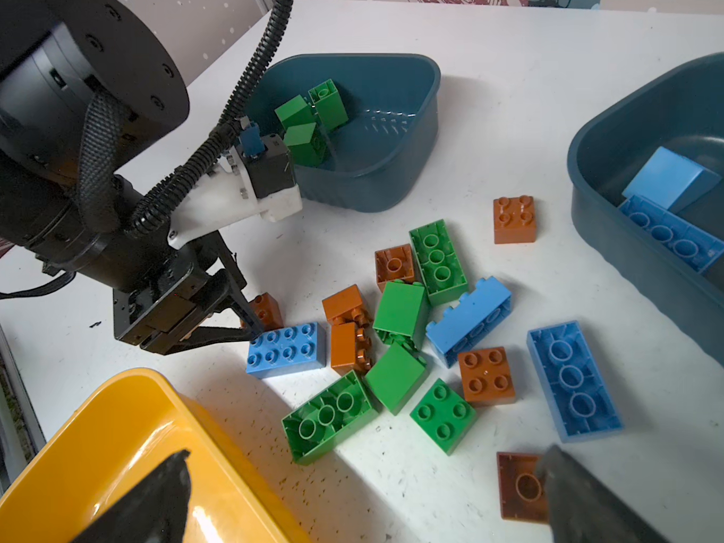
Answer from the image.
Query: distance left right from fingers to the upturned brown brick at (519, 485)?
Options: left by 3 inches | right by 3 inches
Result: right by 3 inches
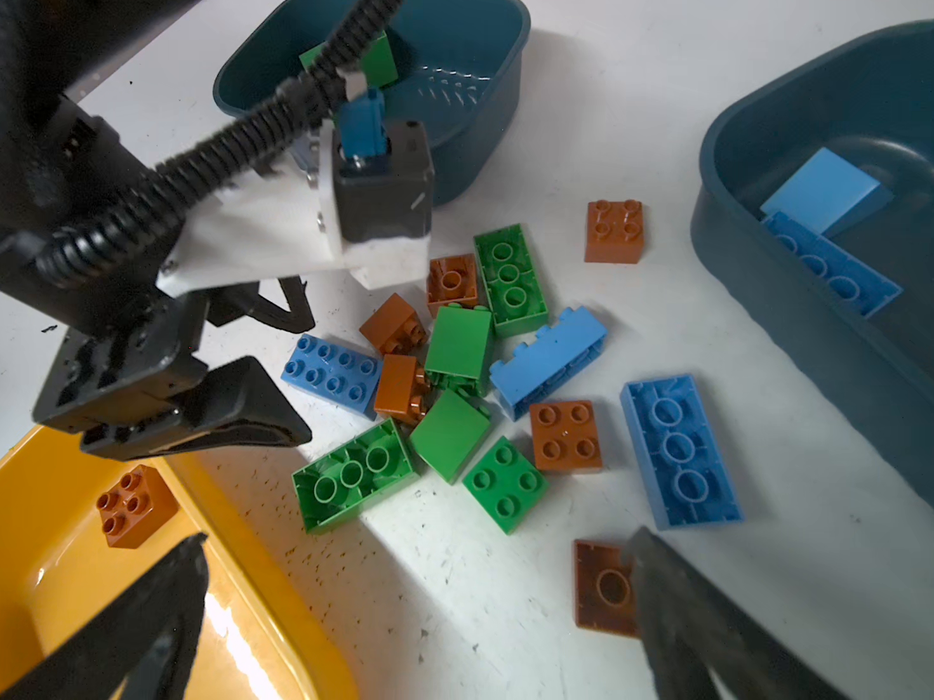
Query: distance left right from fingers to the upturned brown square brick at (601, 587)?
Options: right by 3 inches | left by 3 inches
Result: right by 3 inches
